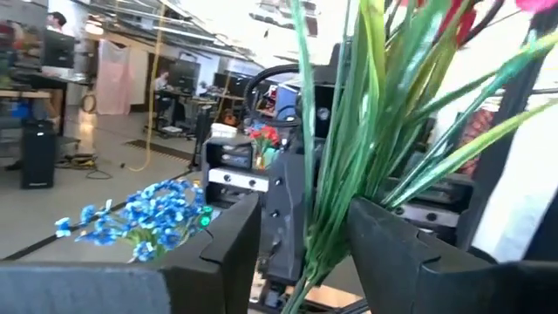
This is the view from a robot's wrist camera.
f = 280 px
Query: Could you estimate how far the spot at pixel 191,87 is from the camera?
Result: Close to 5389 millimetres.
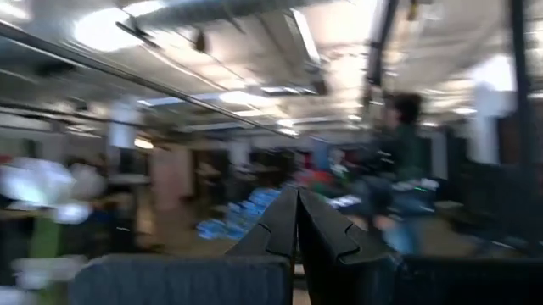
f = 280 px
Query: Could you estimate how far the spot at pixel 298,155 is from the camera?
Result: Close to 5439 millimetres.
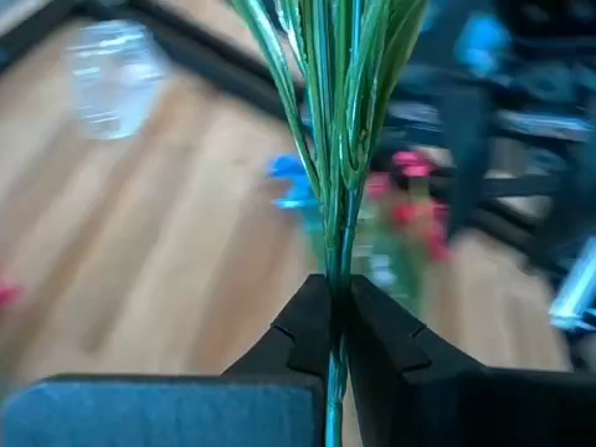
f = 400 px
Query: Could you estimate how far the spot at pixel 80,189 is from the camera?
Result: Close to 340 millimetres.
